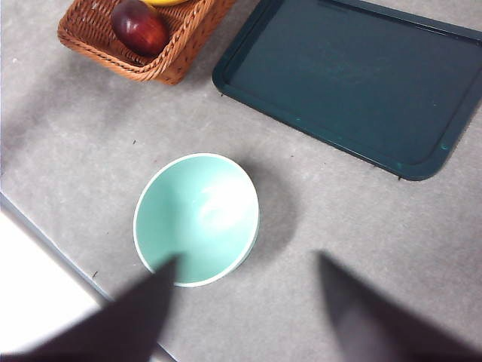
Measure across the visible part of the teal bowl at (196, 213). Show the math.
Physical size ≈ 12.2 cm
Edges: (196, 154), (196, 286)
Size in the image = 286 − 154 = 132 px
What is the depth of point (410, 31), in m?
0.35
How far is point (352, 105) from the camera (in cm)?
34.7
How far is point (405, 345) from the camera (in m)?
0.07
